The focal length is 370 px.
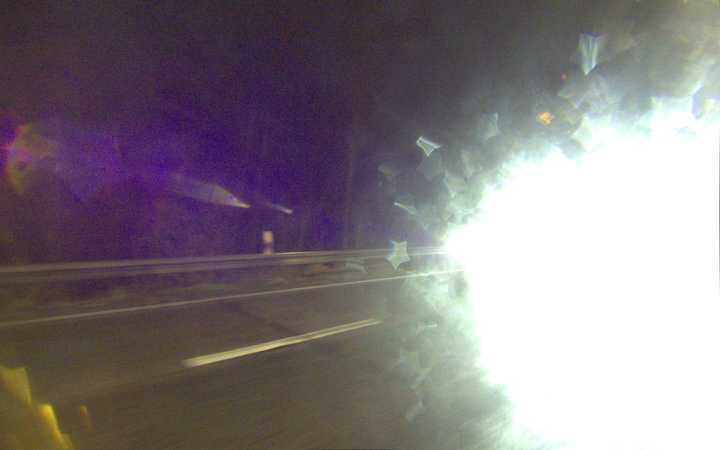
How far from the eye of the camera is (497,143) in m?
23.8

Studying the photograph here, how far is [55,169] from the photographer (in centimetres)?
982

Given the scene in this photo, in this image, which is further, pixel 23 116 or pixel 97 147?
pixel 97 147

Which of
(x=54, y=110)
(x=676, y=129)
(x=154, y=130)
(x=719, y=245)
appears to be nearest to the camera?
(x=54, y=110)

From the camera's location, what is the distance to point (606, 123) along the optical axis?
93.0ft

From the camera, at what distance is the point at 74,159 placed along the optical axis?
10.8m

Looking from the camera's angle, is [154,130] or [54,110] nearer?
[54,110]

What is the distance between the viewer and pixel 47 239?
9455 millimetres

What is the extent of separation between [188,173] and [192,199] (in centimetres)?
123

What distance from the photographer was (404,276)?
439 inches

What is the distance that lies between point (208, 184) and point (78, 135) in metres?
5.45

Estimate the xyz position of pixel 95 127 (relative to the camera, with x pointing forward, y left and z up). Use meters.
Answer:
(10.48, 7.33, 2.53)

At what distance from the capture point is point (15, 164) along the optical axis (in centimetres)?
1095

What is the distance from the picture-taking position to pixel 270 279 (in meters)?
8.95

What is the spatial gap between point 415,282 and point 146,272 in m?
6.29

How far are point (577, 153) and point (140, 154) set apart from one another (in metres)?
29.8

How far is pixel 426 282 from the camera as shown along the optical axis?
988cm

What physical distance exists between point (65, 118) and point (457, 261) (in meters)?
13.7

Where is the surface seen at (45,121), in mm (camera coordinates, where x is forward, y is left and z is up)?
(11251, 9357, 2879)

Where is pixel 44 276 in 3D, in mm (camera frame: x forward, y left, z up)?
(6247, 5218, -910)

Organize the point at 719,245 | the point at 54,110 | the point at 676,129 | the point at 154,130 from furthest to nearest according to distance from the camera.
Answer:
1. the point at 676,129
2. the point at 154,130
3. the point at 719,245
4. the point at 54,110

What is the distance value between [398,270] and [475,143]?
1425 centimetres

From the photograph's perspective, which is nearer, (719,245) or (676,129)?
(719,245)
